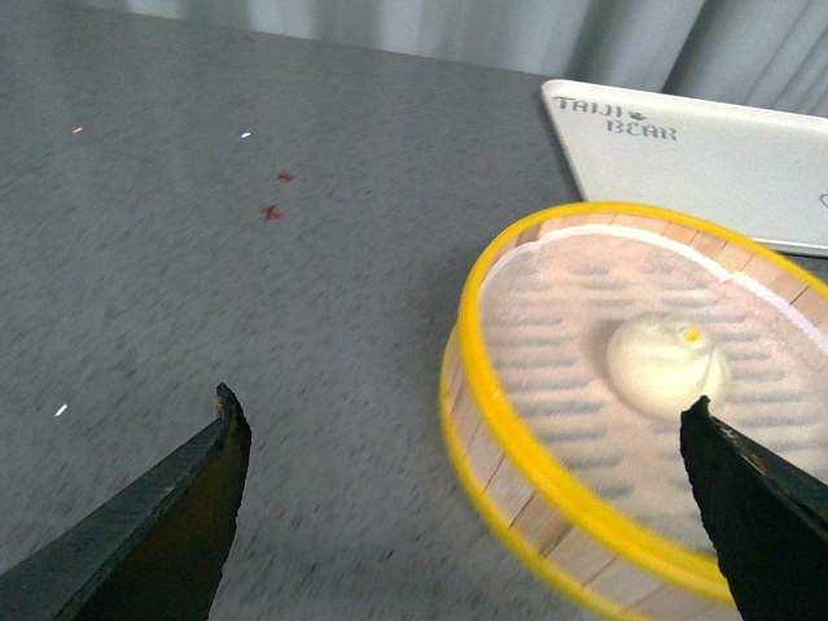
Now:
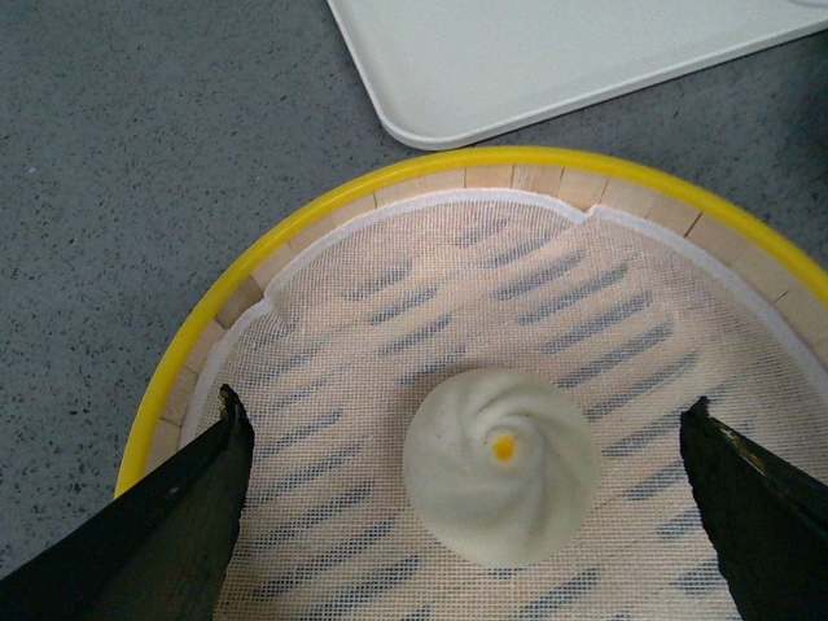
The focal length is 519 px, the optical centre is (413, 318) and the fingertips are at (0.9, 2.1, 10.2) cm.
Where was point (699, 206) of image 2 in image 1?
[806, 282]
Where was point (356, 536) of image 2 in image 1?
[566, 381]
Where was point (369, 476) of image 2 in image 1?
[576, 356]
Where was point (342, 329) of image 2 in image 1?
[566, 284]
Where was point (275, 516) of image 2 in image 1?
[515, 355]
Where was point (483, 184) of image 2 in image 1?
[674, 237]
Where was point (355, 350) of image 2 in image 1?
[573, 296]
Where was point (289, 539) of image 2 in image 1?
[523, 370]
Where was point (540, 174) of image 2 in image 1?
[711, 242]
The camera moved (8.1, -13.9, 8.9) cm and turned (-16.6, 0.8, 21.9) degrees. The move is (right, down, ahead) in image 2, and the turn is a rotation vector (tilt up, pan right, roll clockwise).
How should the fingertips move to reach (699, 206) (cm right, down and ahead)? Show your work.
Same point in image 1: (806, 282)
Lens distortion: small
Without the rotation = (806, 282) rotated by (16.6, -0.8, -21.9) degrees = (761, -35)
Disparity in y = -35 − 206 = -241 px
Pixels from centre = -35 − 318 = -353 px
Depth = (focal length × move down − pixels from centre × move ahead) / disparity = (519 × (-13.9) − (-353) × 8.9) / (-241) = (-7214.1 − (-3141.7)) / (-241) = -4072.4 / (-241) = 16.9 cm
Right of the camera = (x − centre x) × depth / focal length = (699 − 413) × 16.9 / 519 = 9.3 cm
Down from the camera = (y − centre y) × depth / focal length = (206 − 318) × 16.9 / 519 = -3.6 cm
Offset = (right, down, depth) − fingertips = (9.3, -3.6, 16.9) − (0.9, 2.1, 10.2) = (8.4, -5.7, 6.7) cm
Would the fingertips close on that exact spot? no
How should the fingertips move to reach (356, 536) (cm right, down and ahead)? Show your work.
Same point in image 1: (566, 381)
Lens distortion: small
Without the rotation = (566, 381) rotated by (16.6, -0.8, -21.9) degrees = (545, 171)
Disparity in y = 171 − 536 = -365 px
Pixels from centre = 171 − 318 = -147 px
Depth = (focal length × move down − pixels from centre × move ahead) / disparity = (519 × (-13.9) − (-147) × 8.9) / (-365) = (-7214.1 − (-1308.3)) / (-365) = -5905.8 / (-365) = 16.2 cm
Right of the camera = (x − centre x) × depth / focal length = (356 − 413) × 16.2 / 519 = -1.8 cm
Down from the camera = (y − centre y) × depth / focal length = (536 − 318) × 16.2 / 519 = 6.8 cm
Offset = (right, down, depth) − fingertips = (-1.8, 6.8, 16.2) − (0.9, 2.1, 10.2) = (-2.7, 4.7, 6.0) cm
Would the fingertips close on that exact spot? no
